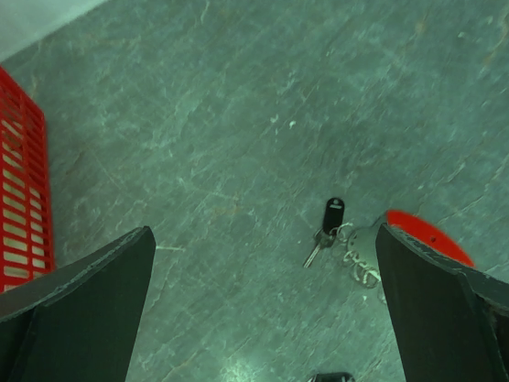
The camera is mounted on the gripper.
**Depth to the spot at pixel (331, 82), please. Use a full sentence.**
Along the camera's viewing axis, the spot at pixel (331, 82) is 528 mm out.

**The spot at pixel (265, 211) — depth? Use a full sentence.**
The depth of the spot at pixel (265, 211) is 485 mm.

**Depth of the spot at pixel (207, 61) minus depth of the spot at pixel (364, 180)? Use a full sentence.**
Along the viewing axis, the spot at pixel (207, 61) lies beyond the spot at pixel (364, 180) by 81 mm.

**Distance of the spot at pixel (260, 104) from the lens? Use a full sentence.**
The spot at pixel (260, 104) is at a depth of 531 mm.

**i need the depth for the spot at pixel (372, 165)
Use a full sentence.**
The distance between the lens and the spot at pixel (372, 165) is 486 mm.

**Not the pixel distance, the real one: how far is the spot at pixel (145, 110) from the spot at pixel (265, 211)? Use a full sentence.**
The spot at pixel (265, 211) lies at a distance from the spot at pixel (145, 110) of about 222 mm.

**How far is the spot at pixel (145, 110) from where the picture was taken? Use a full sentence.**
Looking through the camera, the spot at pixel (145, 110) is about 550 mm away.

